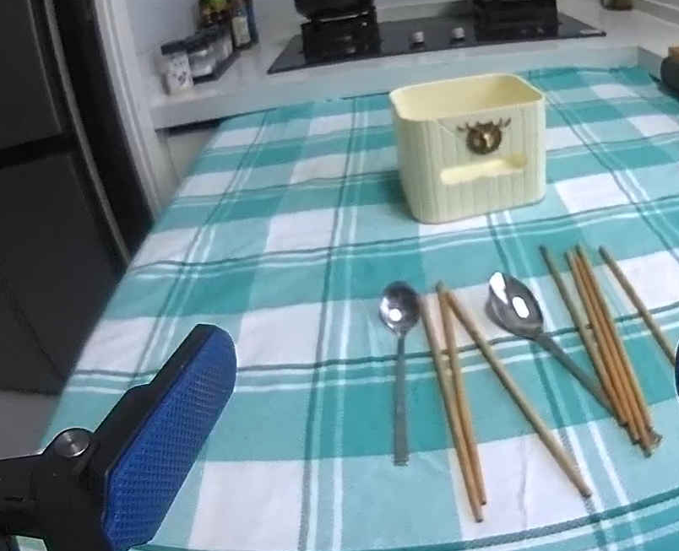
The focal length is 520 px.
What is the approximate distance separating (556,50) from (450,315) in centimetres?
71.7

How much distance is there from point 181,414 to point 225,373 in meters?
0.02

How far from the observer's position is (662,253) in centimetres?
43.6

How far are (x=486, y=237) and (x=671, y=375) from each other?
247 millimetres

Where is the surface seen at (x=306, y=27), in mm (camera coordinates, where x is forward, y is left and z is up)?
(1095, 92, 556)

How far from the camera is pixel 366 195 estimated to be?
0.64 metres

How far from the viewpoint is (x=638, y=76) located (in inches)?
32.93

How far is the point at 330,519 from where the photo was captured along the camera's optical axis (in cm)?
30.7

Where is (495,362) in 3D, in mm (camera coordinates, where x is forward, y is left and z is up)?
(380, -115, -68)

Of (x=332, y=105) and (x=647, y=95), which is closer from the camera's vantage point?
(x=647, y=95)

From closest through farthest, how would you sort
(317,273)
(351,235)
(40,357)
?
(317,273)
(351,235)
(40,357)

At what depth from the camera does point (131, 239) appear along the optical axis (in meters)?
1.10

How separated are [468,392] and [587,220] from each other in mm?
260

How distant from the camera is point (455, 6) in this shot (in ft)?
4.35

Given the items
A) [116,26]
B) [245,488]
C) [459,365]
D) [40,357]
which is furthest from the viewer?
[40,357]

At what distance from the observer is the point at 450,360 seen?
1.299ft

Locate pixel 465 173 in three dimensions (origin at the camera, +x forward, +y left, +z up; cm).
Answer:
(52.6, -13.1, 10.6)

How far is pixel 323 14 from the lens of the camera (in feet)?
3.60

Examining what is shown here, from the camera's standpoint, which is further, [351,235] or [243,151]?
[243,151]

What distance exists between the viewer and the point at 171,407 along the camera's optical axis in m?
0.09

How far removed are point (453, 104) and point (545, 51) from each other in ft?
1.44

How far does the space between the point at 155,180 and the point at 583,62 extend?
2.959ft

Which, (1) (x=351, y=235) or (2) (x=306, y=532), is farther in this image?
(1) (x=351, y=235)
